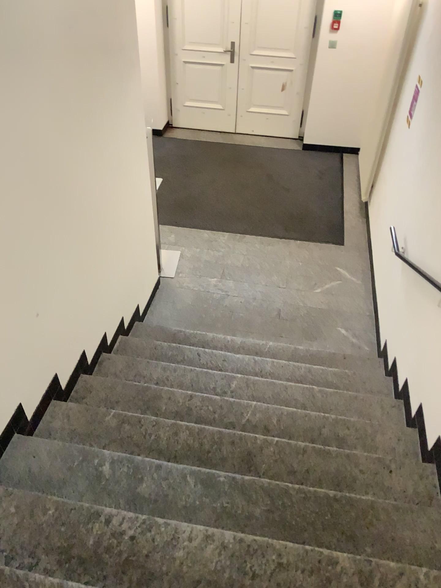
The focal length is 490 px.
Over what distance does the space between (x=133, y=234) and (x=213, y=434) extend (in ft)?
5.45

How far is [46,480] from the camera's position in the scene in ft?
6.49

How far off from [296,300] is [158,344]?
1.41 metres

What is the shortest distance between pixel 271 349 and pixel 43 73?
2371 millimetres

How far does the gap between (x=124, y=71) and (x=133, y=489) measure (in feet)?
7.57

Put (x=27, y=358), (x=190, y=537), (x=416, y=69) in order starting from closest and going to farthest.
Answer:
(x=190, y=537) < (x=27, y=358) < (x=416, y=69)

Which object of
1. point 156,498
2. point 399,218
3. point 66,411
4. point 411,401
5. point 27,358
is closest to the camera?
point 156,498

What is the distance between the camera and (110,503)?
193 centimetres

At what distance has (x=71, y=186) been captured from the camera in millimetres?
2416

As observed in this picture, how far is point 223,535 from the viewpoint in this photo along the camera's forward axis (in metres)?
1.72

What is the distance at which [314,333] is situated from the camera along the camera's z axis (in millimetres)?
3922

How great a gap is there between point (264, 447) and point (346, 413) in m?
0.66

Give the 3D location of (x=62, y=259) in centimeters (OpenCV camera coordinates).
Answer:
(-79, -14, 243)

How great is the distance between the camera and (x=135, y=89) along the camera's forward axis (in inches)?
120

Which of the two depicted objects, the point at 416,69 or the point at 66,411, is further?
the point at 416,69

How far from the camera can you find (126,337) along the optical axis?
11.5ft

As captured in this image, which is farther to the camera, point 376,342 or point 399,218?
point 376,342

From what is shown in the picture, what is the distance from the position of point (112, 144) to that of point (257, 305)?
1.92 m

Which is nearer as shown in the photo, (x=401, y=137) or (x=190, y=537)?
(x=190, y=537)

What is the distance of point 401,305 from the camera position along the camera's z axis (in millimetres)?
3223

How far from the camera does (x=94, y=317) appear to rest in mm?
2986

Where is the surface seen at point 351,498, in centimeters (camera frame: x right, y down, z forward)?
(55, 87, 202)

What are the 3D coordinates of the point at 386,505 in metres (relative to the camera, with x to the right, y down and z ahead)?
(0.69, 0.90, 2.01)
